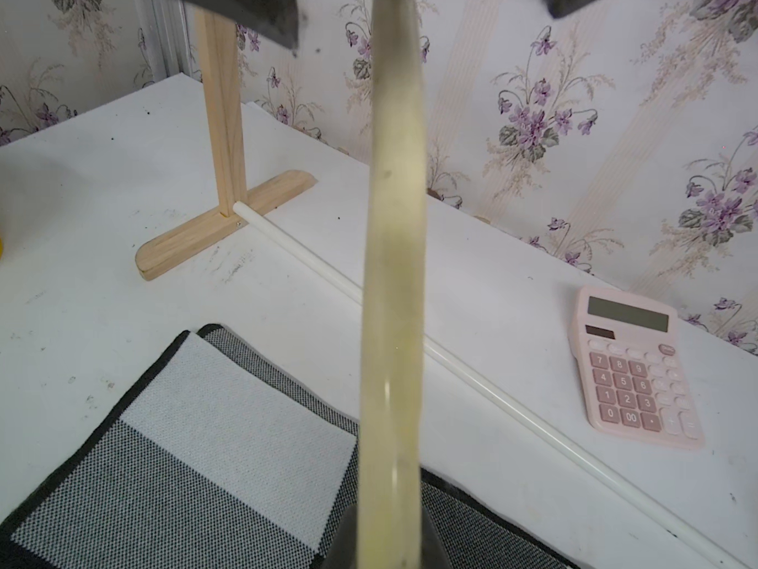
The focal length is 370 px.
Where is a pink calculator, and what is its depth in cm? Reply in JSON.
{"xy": [623, 333], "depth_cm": 39.9}
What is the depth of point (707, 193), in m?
0.42
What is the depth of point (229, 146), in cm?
34.9
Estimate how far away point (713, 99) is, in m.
0.38
